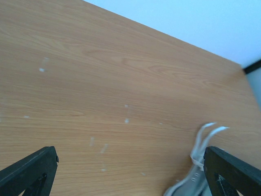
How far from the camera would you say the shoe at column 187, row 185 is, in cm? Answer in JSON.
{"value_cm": 33.9}
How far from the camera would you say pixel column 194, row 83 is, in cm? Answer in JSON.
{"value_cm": 56.9}
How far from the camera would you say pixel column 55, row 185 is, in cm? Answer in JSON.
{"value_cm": 26.7}
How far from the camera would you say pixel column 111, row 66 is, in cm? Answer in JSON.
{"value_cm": 43.3}
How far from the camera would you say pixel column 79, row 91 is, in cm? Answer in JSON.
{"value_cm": 36.0}
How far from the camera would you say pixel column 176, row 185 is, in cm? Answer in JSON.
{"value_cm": 35.2}
